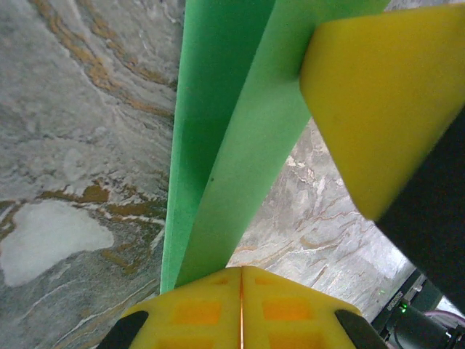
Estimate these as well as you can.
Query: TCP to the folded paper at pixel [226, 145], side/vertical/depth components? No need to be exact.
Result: left 0 cm, up 5 cm, back 0 cm
